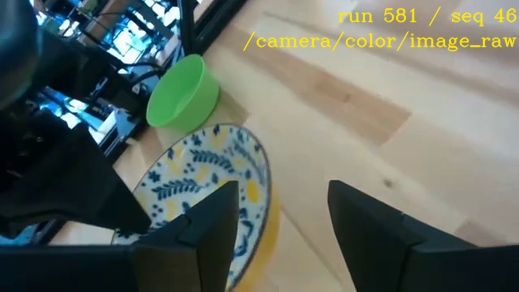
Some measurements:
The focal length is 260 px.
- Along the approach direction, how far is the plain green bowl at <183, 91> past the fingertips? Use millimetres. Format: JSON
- {"estimate_mm": 329}
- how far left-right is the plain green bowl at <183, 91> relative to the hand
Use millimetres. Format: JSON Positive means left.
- {"left_mm": 137}
